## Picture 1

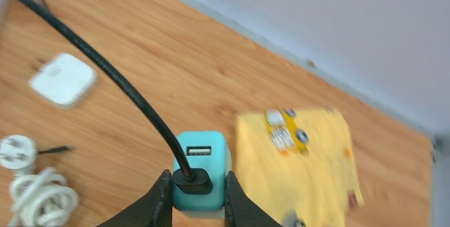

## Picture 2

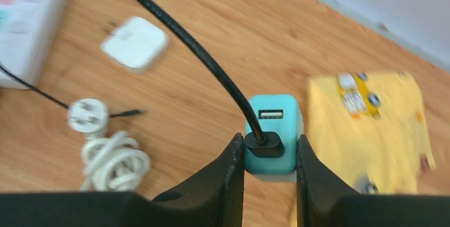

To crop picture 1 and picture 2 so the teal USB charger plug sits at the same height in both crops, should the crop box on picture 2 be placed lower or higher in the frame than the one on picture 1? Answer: Higher.
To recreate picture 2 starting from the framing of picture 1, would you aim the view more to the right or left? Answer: Left.
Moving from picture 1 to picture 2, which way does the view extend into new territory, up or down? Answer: Down.
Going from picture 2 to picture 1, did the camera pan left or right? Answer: Right.
